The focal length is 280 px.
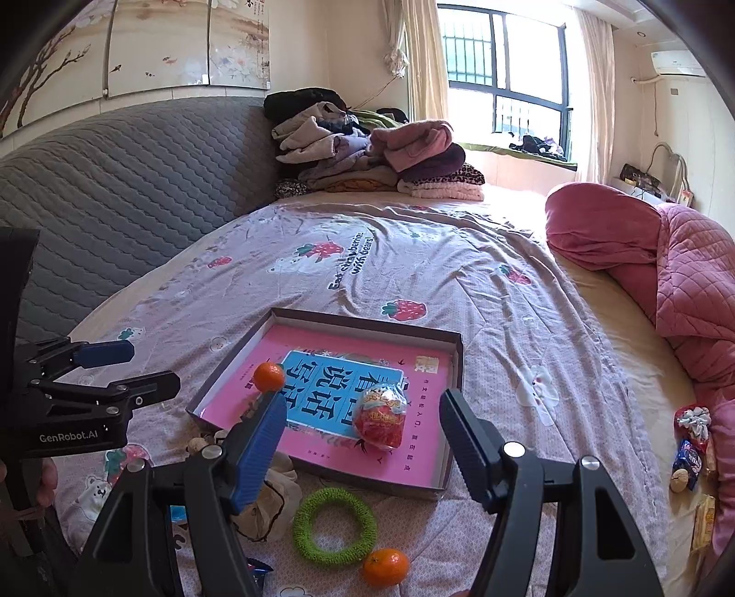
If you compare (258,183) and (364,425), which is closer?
(364,425)

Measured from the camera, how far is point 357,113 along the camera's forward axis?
1473mm

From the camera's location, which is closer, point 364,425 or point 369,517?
point 369,517

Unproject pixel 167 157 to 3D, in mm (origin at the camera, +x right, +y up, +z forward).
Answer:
(-677, 561, 666)

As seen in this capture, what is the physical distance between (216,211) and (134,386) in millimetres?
1049

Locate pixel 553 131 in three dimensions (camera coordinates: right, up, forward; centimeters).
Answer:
(221.1, 222.7, 216.7)

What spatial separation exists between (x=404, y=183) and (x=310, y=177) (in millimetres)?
462

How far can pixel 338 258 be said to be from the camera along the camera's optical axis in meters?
0.623

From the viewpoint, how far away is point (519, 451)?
0.070m

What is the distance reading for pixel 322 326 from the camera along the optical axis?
1.435 feet

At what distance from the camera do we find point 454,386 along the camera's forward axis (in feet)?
1.079

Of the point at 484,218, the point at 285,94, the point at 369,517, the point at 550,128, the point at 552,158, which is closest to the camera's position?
the point at 369,517

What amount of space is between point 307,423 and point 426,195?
1.067 metres

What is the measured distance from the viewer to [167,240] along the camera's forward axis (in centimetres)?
74.1

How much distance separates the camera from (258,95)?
4.103 ft

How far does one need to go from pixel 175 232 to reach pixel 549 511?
3.702 feet

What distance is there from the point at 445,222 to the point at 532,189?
2.241 meters

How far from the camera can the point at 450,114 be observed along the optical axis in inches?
81.29

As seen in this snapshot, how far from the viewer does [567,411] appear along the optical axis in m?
0.283

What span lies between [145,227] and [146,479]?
3.038 ft

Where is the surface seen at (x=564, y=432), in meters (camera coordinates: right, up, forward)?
(0.242, -0.135, 0.259)

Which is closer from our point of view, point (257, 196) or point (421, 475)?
point (421, 475)

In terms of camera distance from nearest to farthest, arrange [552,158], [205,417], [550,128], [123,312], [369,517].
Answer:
[369,517] < [205,417] < [123,312] < [552,158] < [550,128]
